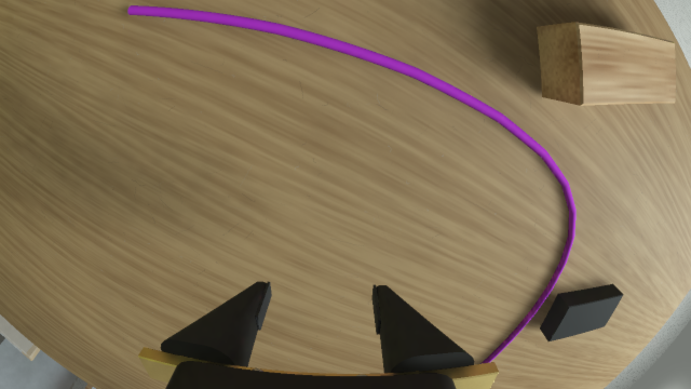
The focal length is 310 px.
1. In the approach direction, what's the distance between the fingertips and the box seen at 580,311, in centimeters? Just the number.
4.1
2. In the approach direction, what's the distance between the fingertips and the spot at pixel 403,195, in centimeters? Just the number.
5.1
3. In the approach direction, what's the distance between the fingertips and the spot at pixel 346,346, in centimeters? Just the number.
5.8
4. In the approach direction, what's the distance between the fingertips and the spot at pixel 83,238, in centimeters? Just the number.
4.7
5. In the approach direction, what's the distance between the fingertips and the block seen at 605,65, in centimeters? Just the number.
0.9
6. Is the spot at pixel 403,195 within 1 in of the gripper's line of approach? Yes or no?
no
